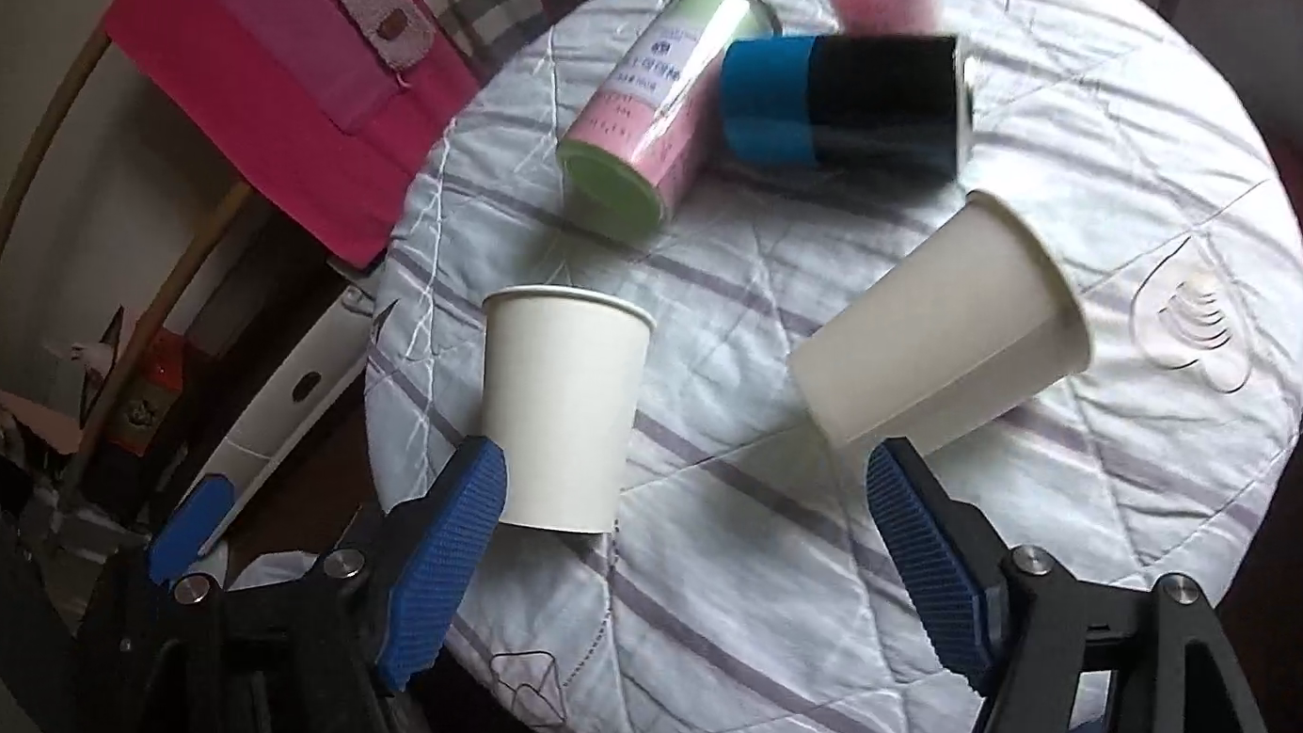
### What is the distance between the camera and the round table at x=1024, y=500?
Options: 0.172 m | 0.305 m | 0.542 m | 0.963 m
0.172 m

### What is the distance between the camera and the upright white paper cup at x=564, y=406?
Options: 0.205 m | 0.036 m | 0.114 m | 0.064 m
0.205 m

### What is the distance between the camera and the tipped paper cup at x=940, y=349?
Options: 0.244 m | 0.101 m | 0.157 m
0.157 m

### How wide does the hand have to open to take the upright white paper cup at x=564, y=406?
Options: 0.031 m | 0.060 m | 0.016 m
0.060 m

